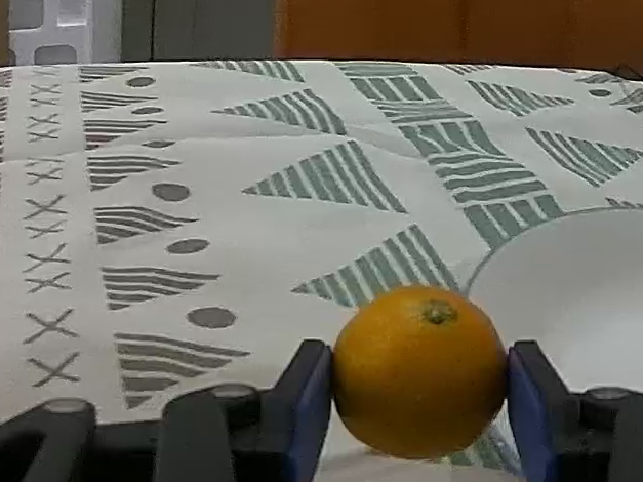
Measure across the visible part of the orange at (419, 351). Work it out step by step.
Actual size ≈ 3.2 cm
Endpoints: (419, 285), (419, 458)
Size in the image = 458 − 285 = 173 px
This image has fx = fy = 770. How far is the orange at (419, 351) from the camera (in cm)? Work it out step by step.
Depth = focal length × actual size ÷ size in the image = 770 × 3.2 ÷ 173 = 14.2 cm
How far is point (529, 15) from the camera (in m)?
0.853
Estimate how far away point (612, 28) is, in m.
0.852
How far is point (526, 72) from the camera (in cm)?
57.7
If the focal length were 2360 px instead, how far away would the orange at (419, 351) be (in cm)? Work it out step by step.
Depth = focal length × actual size ÷ size in the image = 2360 × 3.2 ÷ 173 = 43.7 cm
